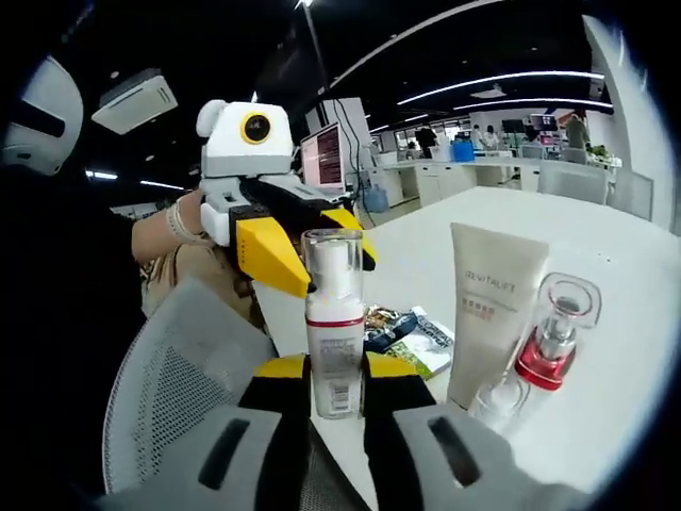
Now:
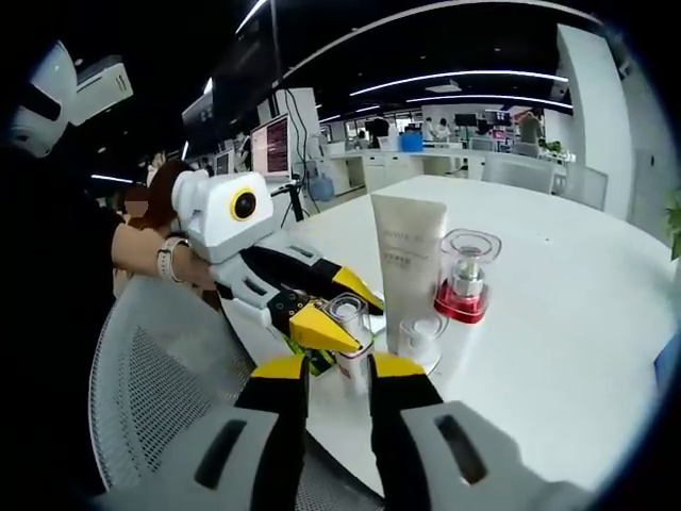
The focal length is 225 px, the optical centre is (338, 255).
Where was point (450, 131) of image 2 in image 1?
[498, 138]
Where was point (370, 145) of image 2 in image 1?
[422, 155]
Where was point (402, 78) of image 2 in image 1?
[447, 84]
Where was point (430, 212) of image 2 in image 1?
[525, 253]
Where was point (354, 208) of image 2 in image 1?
[412, 225]
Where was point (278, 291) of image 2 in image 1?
hidden
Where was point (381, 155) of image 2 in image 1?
[434, 166]
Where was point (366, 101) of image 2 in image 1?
[414, 110]
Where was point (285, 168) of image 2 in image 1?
[338, 180]
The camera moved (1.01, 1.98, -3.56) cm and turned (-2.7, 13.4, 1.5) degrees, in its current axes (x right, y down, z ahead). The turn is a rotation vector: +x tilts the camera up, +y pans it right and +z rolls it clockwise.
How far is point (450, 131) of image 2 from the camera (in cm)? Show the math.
Match in image 1: (498, 138)
Lens distortion: too large to triangulate
Depth by eye ≈ 430.4 cm
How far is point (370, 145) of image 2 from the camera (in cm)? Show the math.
Match in image 1: (422, 155)
Lens distortion: too large to triangulate
Depth by eye ≈ 396.2 cm
